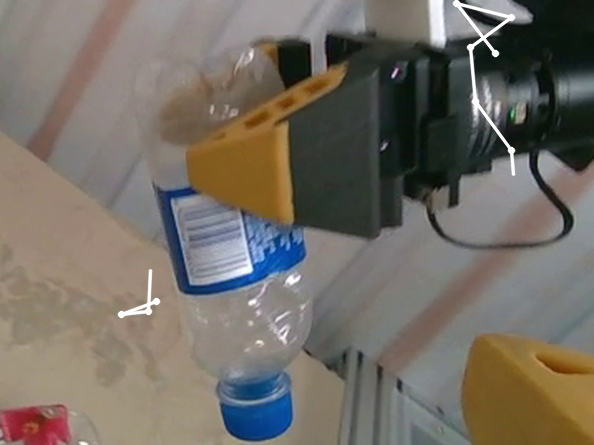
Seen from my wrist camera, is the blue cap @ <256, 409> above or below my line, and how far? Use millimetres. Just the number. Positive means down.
+145
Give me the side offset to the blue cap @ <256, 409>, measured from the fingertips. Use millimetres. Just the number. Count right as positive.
+20
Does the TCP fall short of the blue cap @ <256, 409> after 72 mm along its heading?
yes
